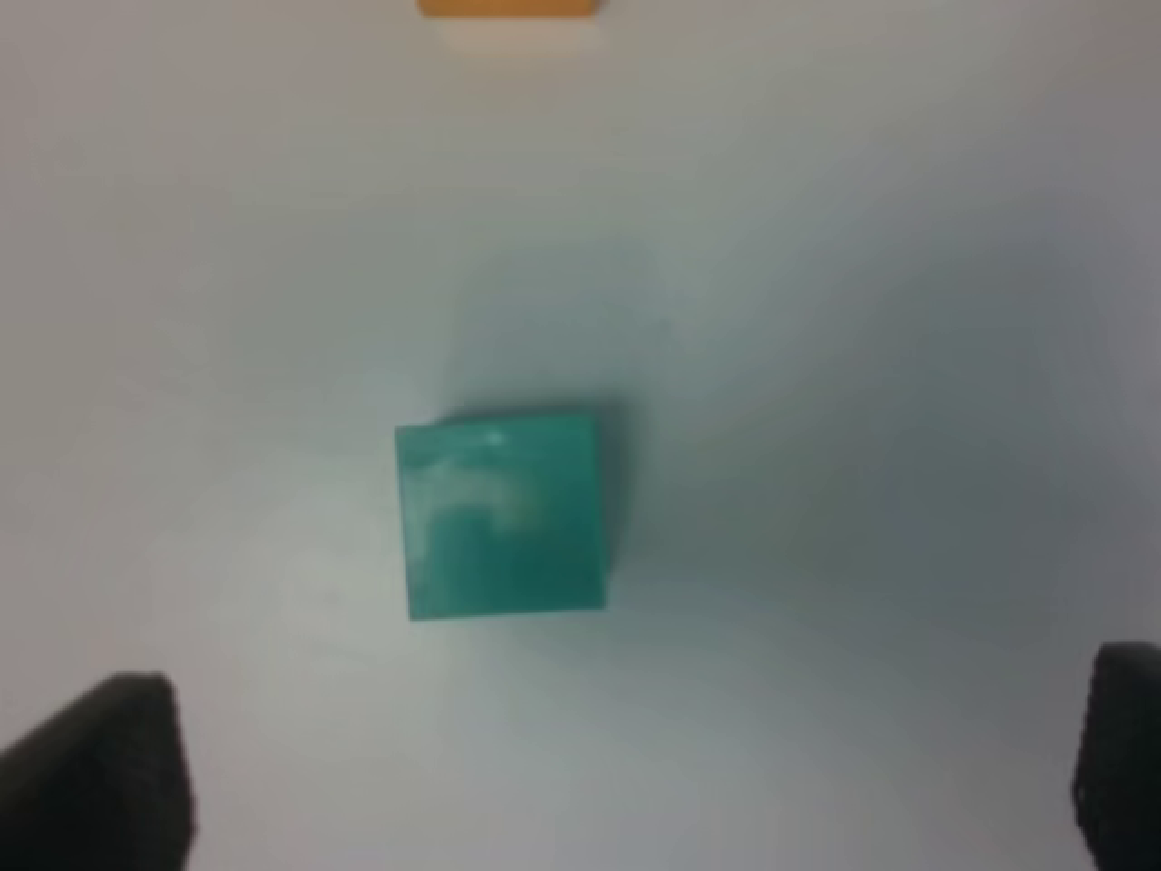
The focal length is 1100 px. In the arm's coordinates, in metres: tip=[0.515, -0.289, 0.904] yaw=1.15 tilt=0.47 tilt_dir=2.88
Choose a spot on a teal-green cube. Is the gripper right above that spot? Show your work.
Teal-green cube: pixel (501, 518)
Going straight down, the gripper lands at: (622, 603)
Offset right in the picture ≈ -0.024 m
Offset up in the picture ≈ 0.020 m
Picture right, in the arm's axes = (cos(yaw), sin(yaw)) = (cos(1.15), sin(1.15)) = (0.408, 0.913)
Picture up, in the arm's axes = (-sin(yaw), cos(yaw)) = (-0.913, 0.408)
Move = offset right × picture right + offset up × picture up = -0.024 × (0.408, 0.913) + 0.020 × (-0.913, 0.408) = (-0.028, -0.014) m
New position = tip + move = (0.515, -0.289) + (-0.028, -0.014) = (0.487, -0.303) m
Length of the move = √((-0.028)² + (-0.014)²) = 0.031 m
Lined up (within 0.02 m)? 0.031 ≥ 0.02, so no
